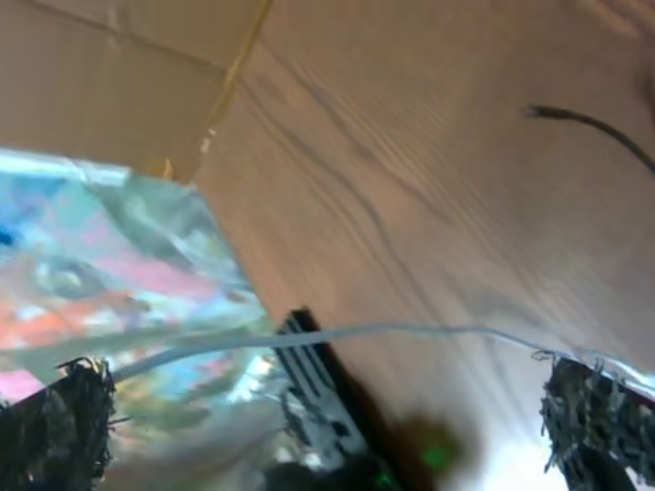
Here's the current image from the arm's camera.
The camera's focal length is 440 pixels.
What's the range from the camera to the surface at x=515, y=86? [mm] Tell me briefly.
The surface at x=515, y=86 is at a depth of 360mm.

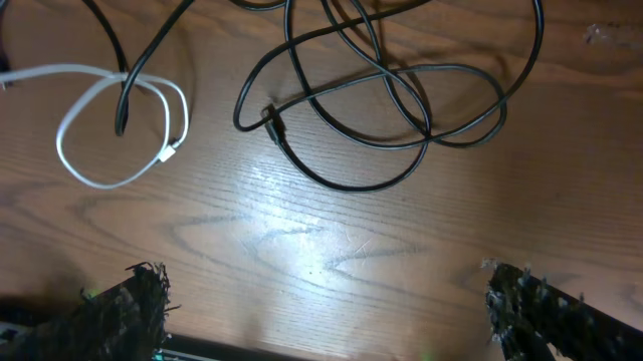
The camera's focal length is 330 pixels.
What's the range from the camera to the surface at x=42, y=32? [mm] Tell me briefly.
The surface at x=42, y=32 is at a depth of 311mm.

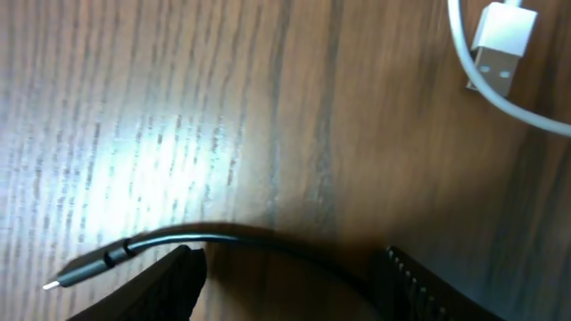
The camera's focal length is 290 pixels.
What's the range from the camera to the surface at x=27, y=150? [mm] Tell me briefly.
The surface at x=27, y=150 is at a depth of 104mm.

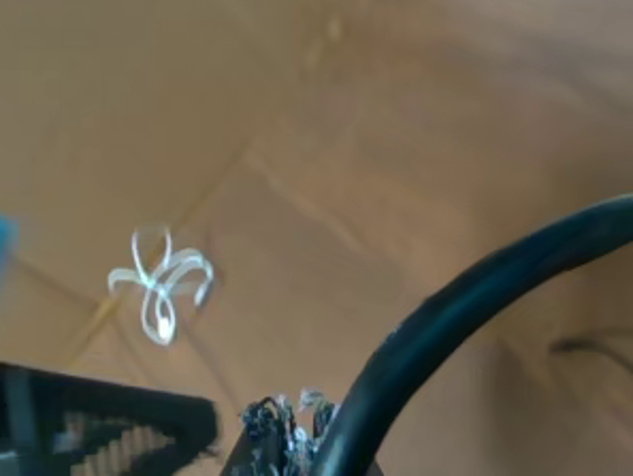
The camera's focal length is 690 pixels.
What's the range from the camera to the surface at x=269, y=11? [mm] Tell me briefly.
The surface at x=269, y=11 is at a depth of 818mm.

